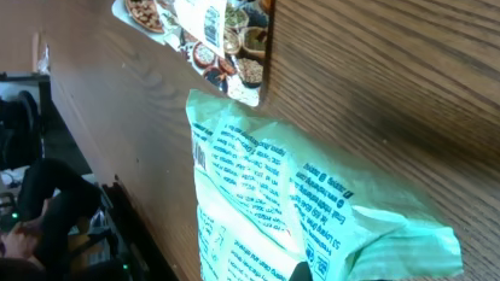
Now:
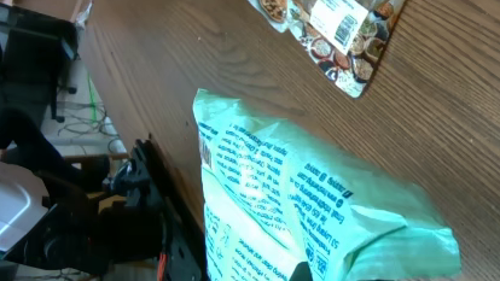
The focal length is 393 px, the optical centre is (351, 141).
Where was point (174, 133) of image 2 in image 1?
[131, 171]
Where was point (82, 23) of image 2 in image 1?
[46, 70]
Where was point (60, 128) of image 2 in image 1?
hidden
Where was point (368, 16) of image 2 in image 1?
[229, 2]
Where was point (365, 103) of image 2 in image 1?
[269, 110]
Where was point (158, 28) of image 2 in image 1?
[94, 61]
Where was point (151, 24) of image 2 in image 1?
[89, 59]
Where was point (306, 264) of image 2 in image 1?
on the gripper
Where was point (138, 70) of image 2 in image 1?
[92, 110]
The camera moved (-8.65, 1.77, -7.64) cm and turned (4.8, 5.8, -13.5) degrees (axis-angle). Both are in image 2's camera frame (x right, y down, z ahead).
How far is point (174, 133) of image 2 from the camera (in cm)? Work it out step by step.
Match in image 1: (131, 171)
Lens distortion: small
With the camera's turn undone = (131, 171) rotated by (-4.8, -5.8, 13.5) degrees = (70, 146)
Disparity in x = 70 − 174 = -104 px
Pixels from centre = 70 − 351 = -281 px
Depth = (focal length × move right − pixels from centre × move ahead) ÷ disparity = (393 × (-8.65) − (-281) × (-7.64)) ÷ (-104) = (-3399.45 − 2146.84) ÷ (-104) = -5546.29 ÷ (-104) = 53.3 cm
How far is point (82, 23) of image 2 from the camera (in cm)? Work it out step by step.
Match in image 1: (46, 70)
Lens distortion: small
With the camera's turn undone = (46, 70) rotated by (-4.8, -5.8, 13.5) degrees = (8, 20)
Disparity in x = 8 − 82 = -74 px
Pixels from centre = 8 − 351 = -343 px
Depth = (focal length × move right − pixels from centre × move ahead) ÷ disparity = (393 × (-8.65) − (-343) × (-7.64)) ÷ (-74) = (-3399.45 − 2620.52) ÷ (-74) = -6019.97 ÷ (-74) = 81.4 cm
